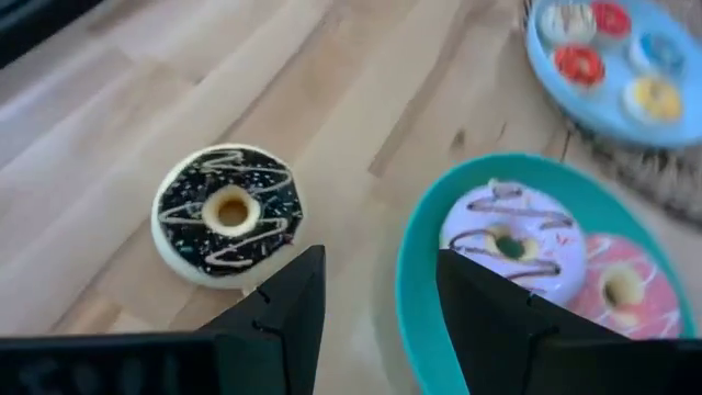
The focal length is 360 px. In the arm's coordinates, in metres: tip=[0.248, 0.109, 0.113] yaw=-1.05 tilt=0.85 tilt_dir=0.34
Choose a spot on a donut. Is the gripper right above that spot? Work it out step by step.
Donut: pixel (510, 229)
Spot straight below the gripper: (332, 327)
Error right in the picture ≈ 0.104 m
Error up in the picture ≈ 0.053 m
Picture right, in the arm's axes = (cos(yaw), sin(yaw)) = (cos(-1.05), sin(-1.05)) = (0.498, -0.867)
Picture up, in the arm's axes = (-sin(yaw), cos(yaw)) = (0.867, 0.498)
Move = error right × picture right + error up × picture up = 0.104 × (0.498, -0.867) + 0.053 × (0.867, 0.498) = (0.098, -0.064) m
Target = tip + move = (0.248, 0.109) + (0.098, -0.064) = (0.346, 0.045) m
Length of the move = √(0.098² + (-0.064)²) = 0.117 m
Lined up (within 0.02 m)? 0.117 ≥ 0.02, so no
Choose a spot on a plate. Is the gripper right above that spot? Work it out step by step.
Plate: pixel (542, 175)
Spot straight below the gripper: (332, 327)
Error right in the picture ≈ 0.150 m
Error up in the picture ≈ 0.107 m
Picture right, in the arm's axes = (cos(yaw), sin(yaw)) = (cos(-1.05), sin(-1.05)) = (0.498, -0.867)
Picture up, in the arm's axes = (-sin(yaw), cos(yaw)) = (0.867, 0.498)
Move = error right × picture right + error up × picture up = 0.150 × (0.498, -0.867) + 0.107 × (0.867, 0.498) = (0.167, -0.077) m
Target = tip + move = (0.248, 0.109) + (0.167, -0.077) = (0.415, 0.032) m
Length of the move = √(0.167² + (-0.077)²) = 0.184 m
Lined up (within 0.02 m)? 0.184 ≥ 0.02, so no
